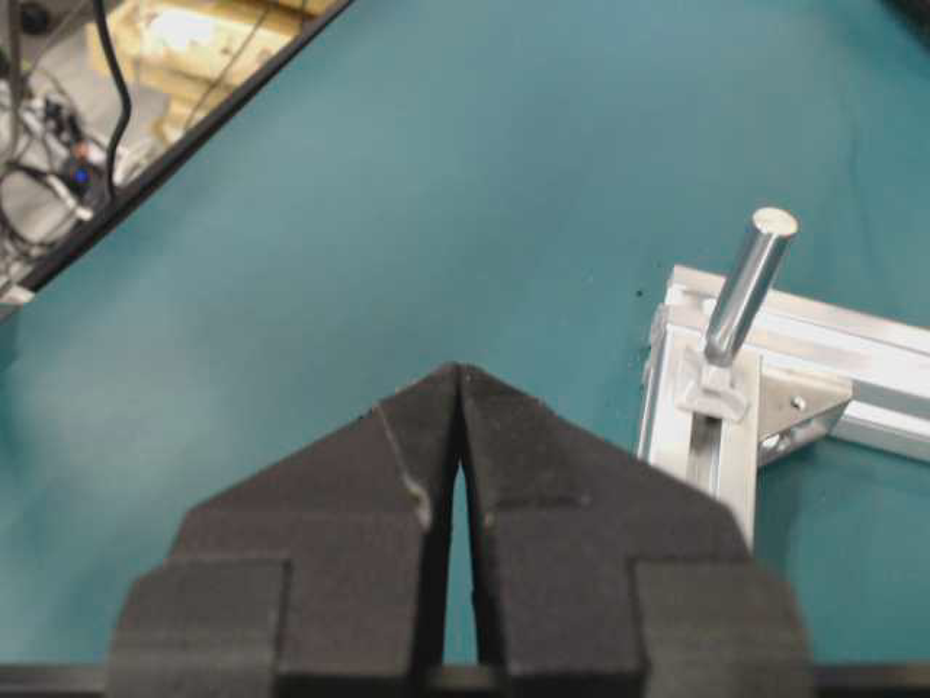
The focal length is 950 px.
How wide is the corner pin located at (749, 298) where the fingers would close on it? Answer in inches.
0.4 inches

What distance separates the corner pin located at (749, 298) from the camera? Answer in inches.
10.1 inches

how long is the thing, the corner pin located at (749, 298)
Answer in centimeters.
4.9 centimeters

